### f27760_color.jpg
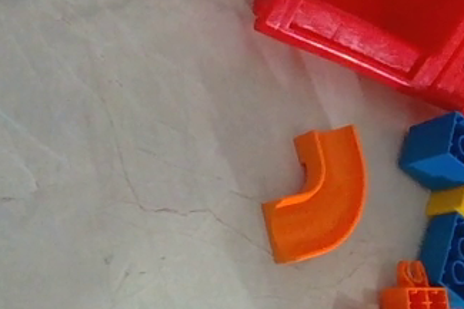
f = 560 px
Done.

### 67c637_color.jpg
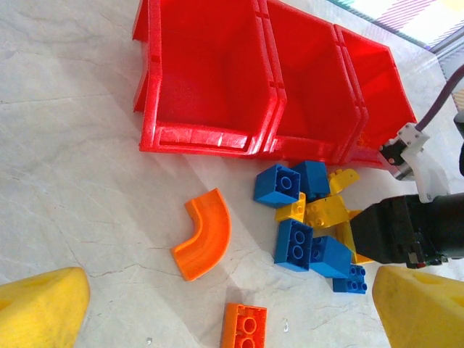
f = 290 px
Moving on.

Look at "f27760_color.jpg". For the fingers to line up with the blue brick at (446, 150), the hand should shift 11.2 cm right.
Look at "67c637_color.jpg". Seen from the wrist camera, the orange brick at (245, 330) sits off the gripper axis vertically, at 15.3 cm down.
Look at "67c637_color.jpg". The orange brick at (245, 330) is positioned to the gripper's right.
